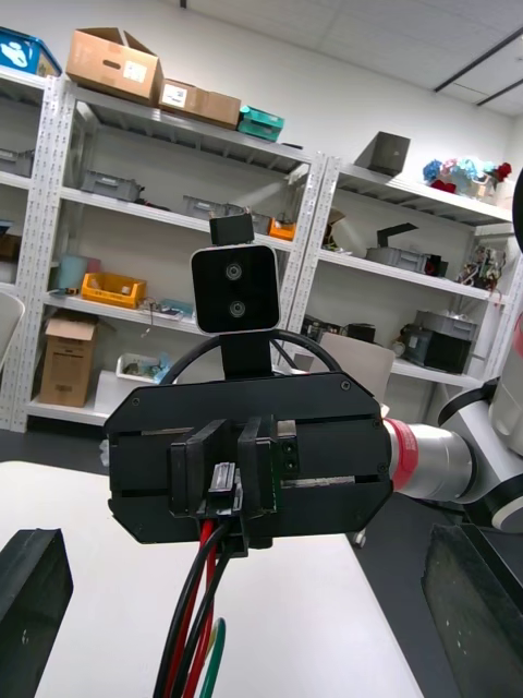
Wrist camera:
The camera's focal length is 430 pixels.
Q: pixel (241, 301) further from lens than pixel (401, 352)
A: No
Q: Estimate the distance between the camera and pixel (303, 94).
A: 2.7 m from the camera.
Q: nearer the camera? pixel (503, 491) or pixel (113, 98)
A: Pixel (503, 491) is in front.
Q: Now find how far pixel (503, 491) is from pixel (241, 301).
A: Roughly 0.3 m.
Q: Along the viewing direction, how far away is pixel (400, 191)?
A: Roughly 2.6 m from the viewpoint.
Q: Report the depth value at pixel (351, 83).
A: Looks like 2.8 m.
Q: Estimate, in the real 3D scene, the distance from pixel (303, 94) to pixel (400, 191).
A: Just about 0.9 m.
